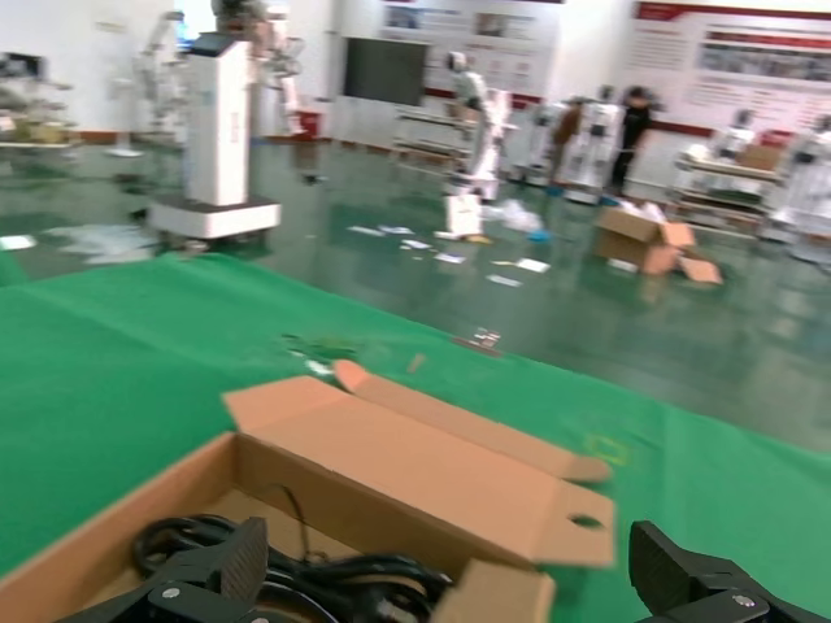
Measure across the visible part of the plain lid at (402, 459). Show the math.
Physical size: about 31.8 cm
Edges: (241, 392), (612, 548)
Size in the image = sqrt((612 - 241)^2 + (548 - 392)^2) = 402 px
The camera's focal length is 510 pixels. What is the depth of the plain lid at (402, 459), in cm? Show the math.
Distance from the camera = focal length * physical size / size in the image = 510 * 31.8 / 402 = 40.3 cm
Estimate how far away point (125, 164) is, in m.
4.693
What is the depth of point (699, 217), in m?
5.117
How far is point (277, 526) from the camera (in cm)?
37.4
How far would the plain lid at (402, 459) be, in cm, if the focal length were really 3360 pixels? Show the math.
Distance from the camera = focal length * physical size / size in the image = 3360 * 31.8 / 402 = 265.8 cm
